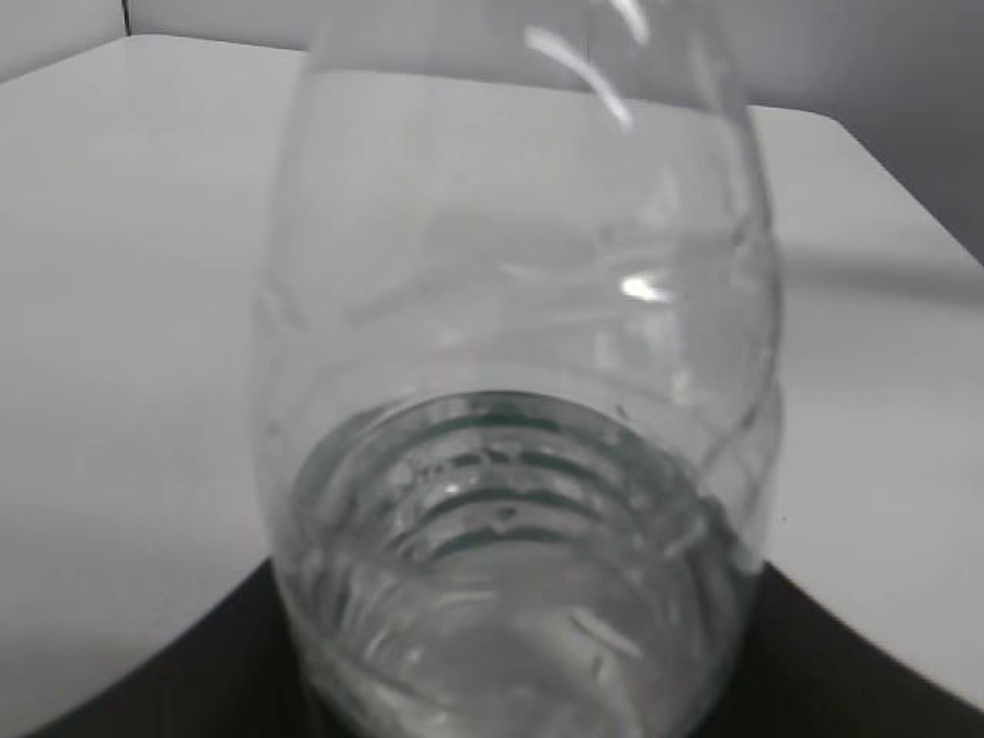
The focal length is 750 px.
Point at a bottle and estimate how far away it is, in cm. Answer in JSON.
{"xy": [432, 257], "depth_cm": 35.6}
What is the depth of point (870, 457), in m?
0.254
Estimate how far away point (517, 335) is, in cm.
31.1
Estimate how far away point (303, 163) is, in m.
0.424
